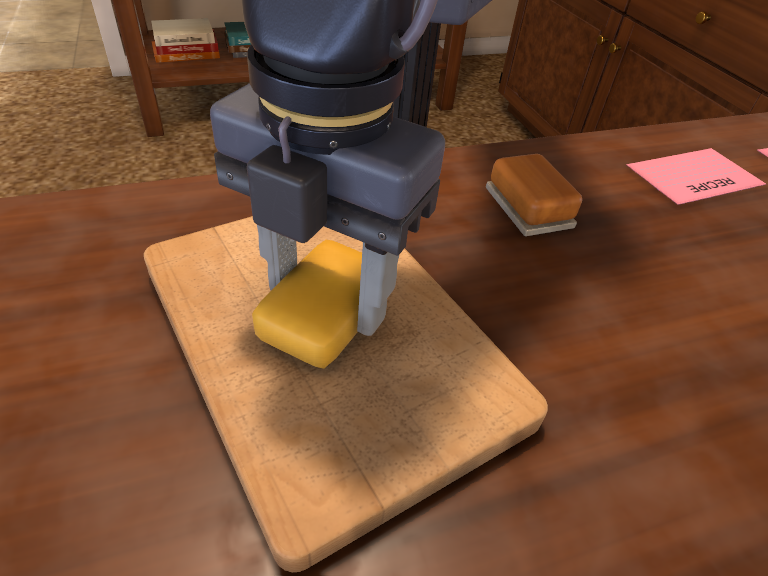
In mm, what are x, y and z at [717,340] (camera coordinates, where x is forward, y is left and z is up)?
(406, -253, -40)

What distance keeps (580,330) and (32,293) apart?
1.327 ft

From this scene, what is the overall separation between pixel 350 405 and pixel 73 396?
17.3cm

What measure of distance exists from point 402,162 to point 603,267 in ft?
0.945

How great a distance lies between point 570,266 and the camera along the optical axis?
456 millimetres

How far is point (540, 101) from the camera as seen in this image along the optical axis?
2011mm

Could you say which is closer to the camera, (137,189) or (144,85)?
(137,189)

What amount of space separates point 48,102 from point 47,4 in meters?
1.173

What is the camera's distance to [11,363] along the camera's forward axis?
346 millimetres

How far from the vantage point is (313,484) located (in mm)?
280

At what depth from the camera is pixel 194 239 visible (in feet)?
1.350

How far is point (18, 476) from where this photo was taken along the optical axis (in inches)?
11.58

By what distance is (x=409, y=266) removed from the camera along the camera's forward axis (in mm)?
408

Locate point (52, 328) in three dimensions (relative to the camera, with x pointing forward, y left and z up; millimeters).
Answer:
(368, 228, -28)

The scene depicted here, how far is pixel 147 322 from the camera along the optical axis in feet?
1.240

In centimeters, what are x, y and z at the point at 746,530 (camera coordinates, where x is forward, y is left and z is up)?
(30.3, -20.5, -13.7)

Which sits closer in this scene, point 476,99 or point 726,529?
point 726,529

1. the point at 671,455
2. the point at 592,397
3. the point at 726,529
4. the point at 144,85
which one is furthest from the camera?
the point at 144,85

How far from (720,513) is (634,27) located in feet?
5.233

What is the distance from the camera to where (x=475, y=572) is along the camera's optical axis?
0.276 metres

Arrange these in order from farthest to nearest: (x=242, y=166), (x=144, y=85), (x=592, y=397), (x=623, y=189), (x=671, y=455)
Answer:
(x=144, y=85) → (x=623, y=189) → (x=592, y=397) → (x=671, y=455) → (x=242, y=166)

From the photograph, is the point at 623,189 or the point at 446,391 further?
the point at 623,189

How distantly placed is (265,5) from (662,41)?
1.578m
